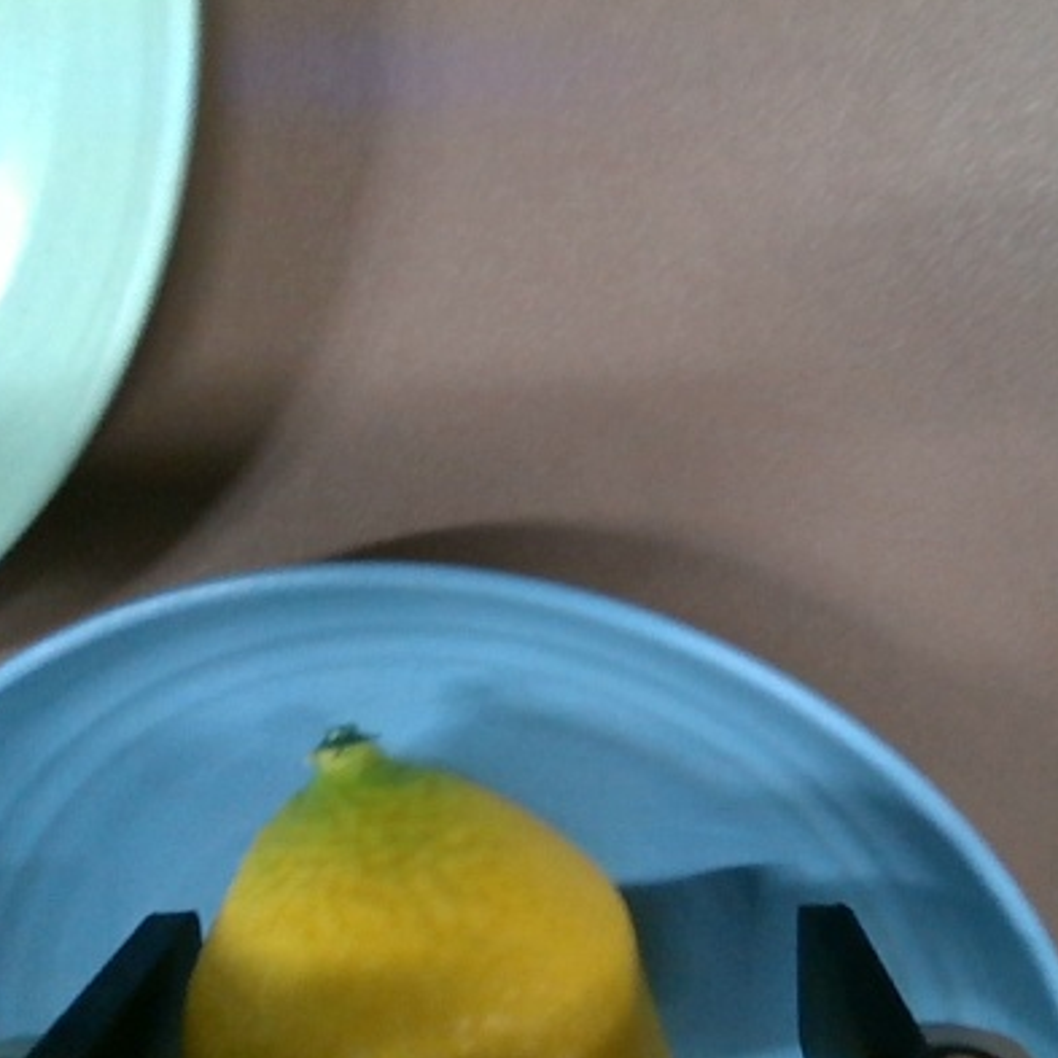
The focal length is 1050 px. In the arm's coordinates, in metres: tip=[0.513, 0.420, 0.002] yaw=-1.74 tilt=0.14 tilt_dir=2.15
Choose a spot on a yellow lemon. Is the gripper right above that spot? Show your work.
Yellow lemon: at (429, 975)
Going straight down, the gripper lands at: (504, 919)
Gap right in the image ≈ -0.001 m
Gap up in the image ≈ 0.022 m, after correcting for the viewing angle (in raw pixels, the point is below the landing spot)
Image right, in the arm's axes = (cos(yaw), sin(yaw)) = (cos(-1.74), sin(-1.74)) = (-0.168, -0.986)
Image up, in the arm's axes = (-sin(yaw), cos(yaw)) = (0.986, -0.168)
Move = gap right * image right + gap up * image up = -0.001 * (-0.168, -0.986) + 0.022 * (0.986, -0.168) = (0.022, -0.003) m
Goal = tip + move = (0.513, 0.420) + (0.022, -0.003) = (0.535, 0.417) m
Length of the move = sqrt(0.022^2 + (-0.003)^2) = 0.022 m
Lined up (within 0.02 m)? 0.022 >= 0.02, so no
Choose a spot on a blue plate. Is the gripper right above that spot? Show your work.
Blue plate: at (779, 755)
Going straight down, the gripper lands at: (504, 919)
Gap right in the image ≈ 0.040 m
Gap up in the image ≈ 0.035 m
Image right, in the arm's axes = (cos(yaw), sin(yaw)) = (cos(-1.74), sin(-1.74)) = (-0.168, -0.986)
Image up, in the arm's axes = (-sin(yaw), cos(yaw)) = (0.986, -0.168)
Move = gap right * image right + gap up * image up = 0.040 * (-0.168, -0.986) + 0.035 * (0.986, -0.168) = (0.028, -0.045) m
Goal = tip + move = (0.513, 0.420) + (0.028, -0.045) = (0.541, 0.375) m
Length of the move = sqrt(0.028^2 + (-0.045)^2) = 0.053 m
Lined up (within 0.02 m)? 0.053 >= 0.02, so no
